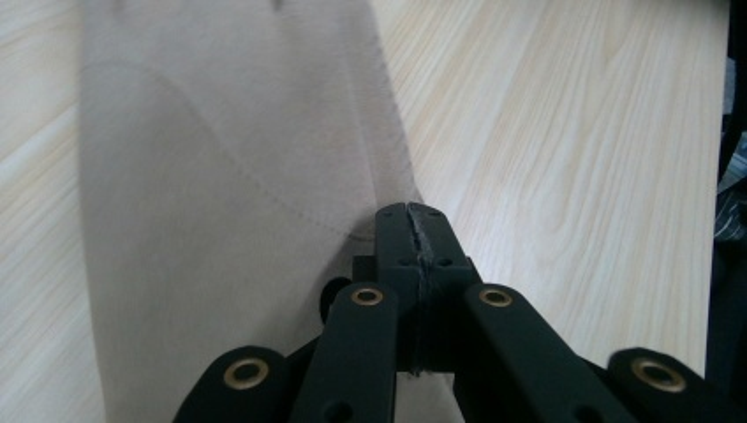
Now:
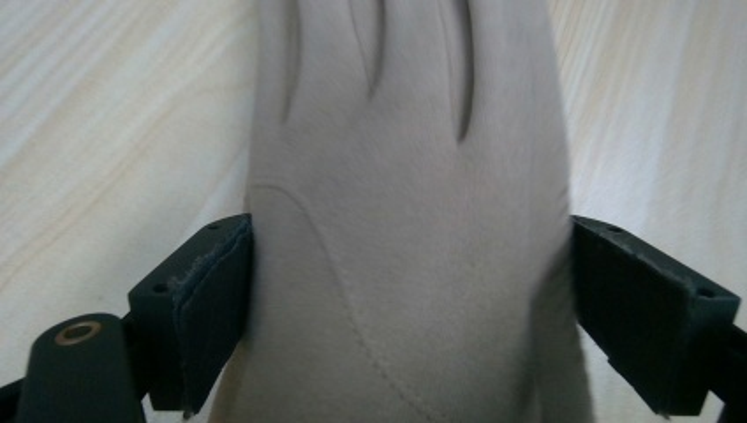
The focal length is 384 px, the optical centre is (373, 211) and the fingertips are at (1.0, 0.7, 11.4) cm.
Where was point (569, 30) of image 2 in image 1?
[428, 34]
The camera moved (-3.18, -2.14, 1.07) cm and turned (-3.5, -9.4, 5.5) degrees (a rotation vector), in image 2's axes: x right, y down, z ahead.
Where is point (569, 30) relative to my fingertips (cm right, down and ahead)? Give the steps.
In image 1: (428, 34)
Lens distortion: small
With the camera's turn undone = (428, 34) rotated by (3.5, 9.4, -5.5) degrees = (477, -10)
Shift in x = 477 - 569 = -92 px
Pixels from centre = 477 - 373 = 104 px
Depth = (focal length * move right - pixels from centre * move ahead) / shift = (384 * (-3.18) - 104 * 1.07) / (-92) = (-1221.12 - 111.28) / (-92) = -1332.4 / (-92) = 14.5 cm
Right of the camera = (x - centre x) * depth / focal length = (569 - 373) * 14.5 / 384 = 7.4 cm
Down from the camera = (y - centre y) * depth / focal length = (30 - 211) * 14.5 / 384 = -6.8 cm
From the fingertips = (right, down, depth) - fingertips = (7.4, -6.8, 14.5) - (1.0, 0.7, 11.4) = (6.4, -7.5, 3.1) cm
Would the fingertips close on that exact spot? no
